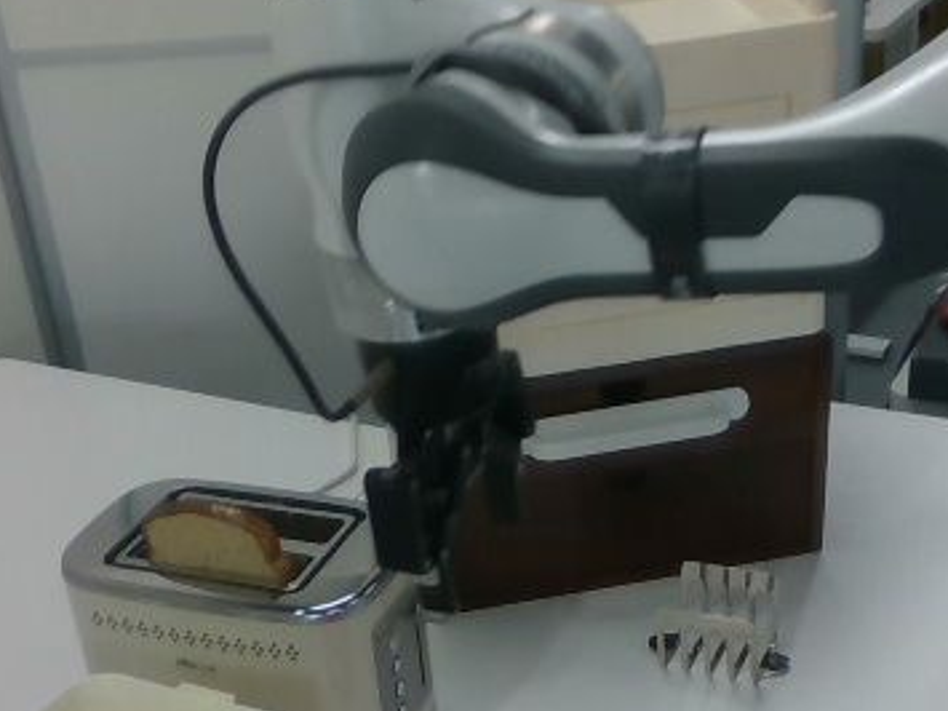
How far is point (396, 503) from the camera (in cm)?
84.6
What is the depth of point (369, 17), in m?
0.720
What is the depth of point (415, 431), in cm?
85.3
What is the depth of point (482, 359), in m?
0.841
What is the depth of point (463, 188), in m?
0.642
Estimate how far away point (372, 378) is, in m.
0.850
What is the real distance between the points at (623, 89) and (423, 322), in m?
0.157
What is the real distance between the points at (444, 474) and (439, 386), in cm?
6.0
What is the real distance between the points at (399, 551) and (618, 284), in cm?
26.0
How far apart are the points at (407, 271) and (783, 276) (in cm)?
15.2
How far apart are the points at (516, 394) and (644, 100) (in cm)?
24.1
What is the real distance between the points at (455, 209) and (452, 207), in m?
0.001
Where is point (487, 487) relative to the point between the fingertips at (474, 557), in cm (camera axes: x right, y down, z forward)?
0.8, -4.1, 2.0
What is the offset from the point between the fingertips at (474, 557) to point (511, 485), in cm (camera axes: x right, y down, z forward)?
2.2, -4.2, 1.0
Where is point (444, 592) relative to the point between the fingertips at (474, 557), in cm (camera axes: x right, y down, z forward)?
-1.7, 1.9, -4.4
